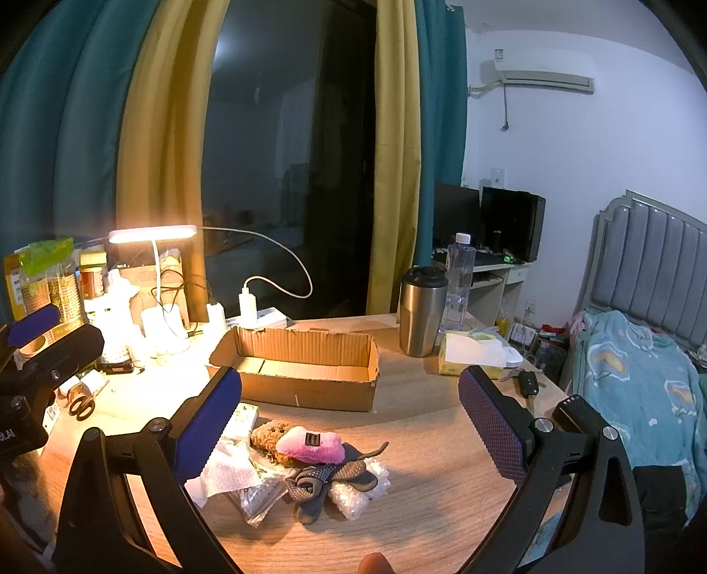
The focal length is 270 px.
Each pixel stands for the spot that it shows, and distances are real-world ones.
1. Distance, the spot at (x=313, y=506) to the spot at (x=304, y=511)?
1.2 centimeters
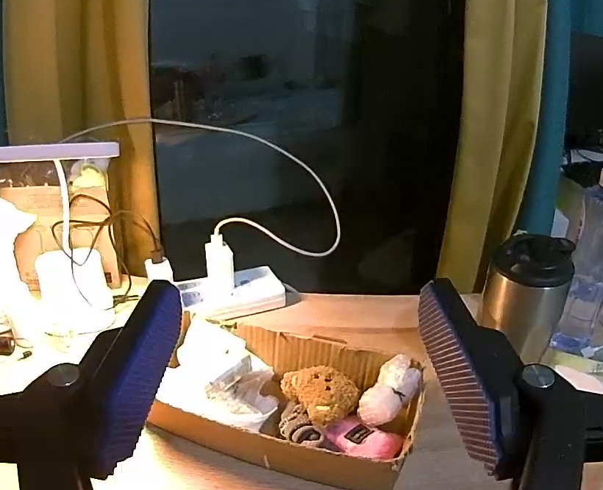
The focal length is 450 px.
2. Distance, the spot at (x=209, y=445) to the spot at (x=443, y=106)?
90.6 centimeters
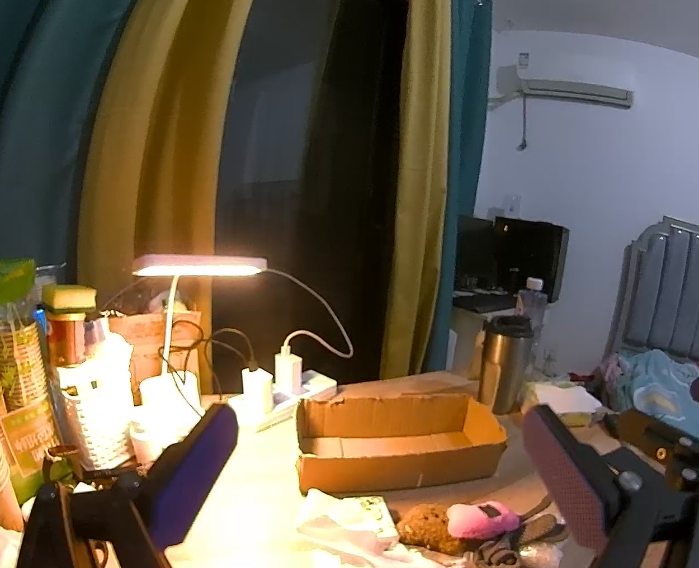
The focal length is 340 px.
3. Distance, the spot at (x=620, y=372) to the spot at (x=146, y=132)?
206.2 centimeters
